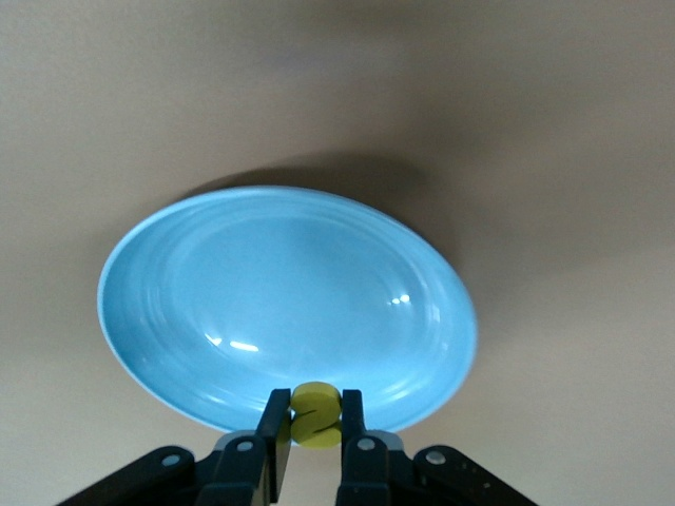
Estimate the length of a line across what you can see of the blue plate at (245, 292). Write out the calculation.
True size ≈ 18.8 cm
Edges: (98, 308), (471, 308)
Size in pixels = 471 - 98 = 373 px
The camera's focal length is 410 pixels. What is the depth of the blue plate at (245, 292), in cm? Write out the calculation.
Depth = focal length · true size / size in pixels = 410 · 18.8 / 373 = 20.7 cm
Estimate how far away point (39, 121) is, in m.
0.17
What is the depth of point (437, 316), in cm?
21.5
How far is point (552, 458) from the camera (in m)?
0.33
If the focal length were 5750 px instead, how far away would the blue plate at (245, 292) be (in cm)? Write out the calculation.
Depth = focal length · true size / size in pixels = 5750 · 18.8 / 373 = 289.8 cm
